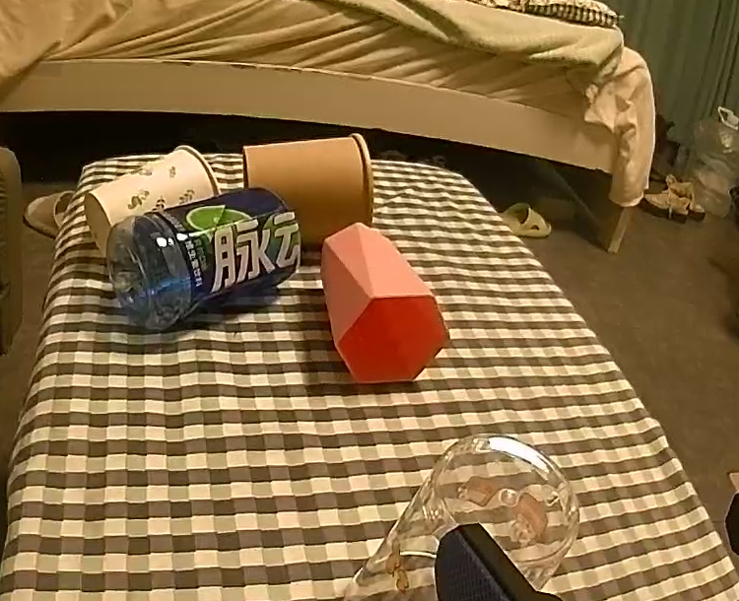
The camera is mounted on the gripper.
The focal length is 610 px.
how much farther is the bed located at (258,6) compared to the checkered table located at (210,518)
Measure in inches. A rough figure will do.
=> 41
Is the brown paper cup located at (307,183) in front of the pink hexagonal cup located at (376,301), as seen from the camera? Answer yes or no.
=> No
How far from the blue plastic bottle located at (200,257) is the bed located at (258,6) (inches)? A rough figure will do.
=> 47
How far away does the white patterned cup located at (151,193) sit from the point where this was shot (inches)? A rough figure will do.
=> 15
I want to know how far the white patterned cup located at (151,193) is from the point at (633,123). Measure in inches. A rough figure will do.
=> 61
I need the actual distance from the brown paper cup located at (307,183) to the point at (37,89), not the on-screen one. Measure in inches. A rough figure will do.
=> 48
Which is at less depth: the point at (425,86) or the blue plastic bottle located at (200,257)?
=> blue plastic bottle located at (200,257)
